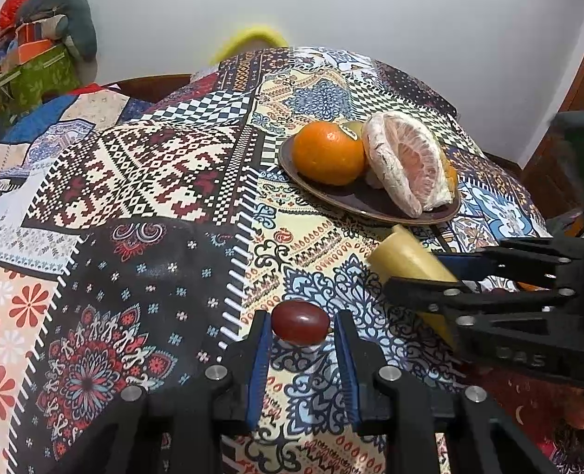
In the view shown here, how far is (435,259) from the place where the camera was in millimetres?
159

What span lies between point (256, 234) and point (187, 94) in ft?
1.39

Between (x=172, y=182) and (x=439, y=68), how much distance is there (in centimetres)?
167.0

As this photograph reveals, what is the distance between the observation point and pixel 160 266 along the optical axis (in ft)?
0.55

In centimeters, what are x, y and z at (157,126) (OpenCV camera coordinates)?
(-15.9, -13.1, 29.3)

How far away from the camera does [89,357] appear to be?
0.393 feet

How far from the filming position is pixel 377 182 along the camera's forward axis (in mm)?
252

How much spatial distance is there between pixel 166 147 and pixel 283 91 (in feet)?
0.88

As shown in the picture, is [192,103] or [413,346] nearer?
[413,346]

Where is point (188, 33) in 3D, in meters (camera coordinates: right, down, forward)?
(-0.517, -0.995, 1.070)

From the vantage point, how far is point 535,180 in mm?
1543

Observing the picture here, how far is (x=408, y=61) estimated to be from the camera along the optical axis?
1.25 m

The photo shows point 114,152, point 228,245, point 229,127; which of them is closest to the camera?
point 228,245

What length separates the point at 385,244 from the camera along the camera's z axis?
0.17 meters

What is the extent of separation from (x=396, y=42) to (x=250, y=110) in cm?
127.6

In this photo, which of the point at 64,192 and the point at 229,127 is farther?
the point at 229,127

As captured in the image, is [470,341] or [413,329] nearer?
[470,341]

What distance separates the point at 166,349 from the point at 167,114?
364 millimetres

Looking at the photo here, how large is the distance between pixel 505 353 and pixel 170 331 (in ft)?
0.52

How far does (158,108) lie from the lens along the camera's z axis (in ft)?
1.25

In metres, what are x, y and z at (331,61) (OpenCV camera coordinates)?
(0.076, -0.363, 0.508)

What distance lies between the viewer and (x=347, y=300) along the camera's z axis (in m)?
0.18

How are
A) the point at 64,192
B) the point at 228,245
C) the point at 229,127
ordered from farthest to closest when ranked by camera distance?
the point at 229,127
the point at 64,192
the point at 228,245
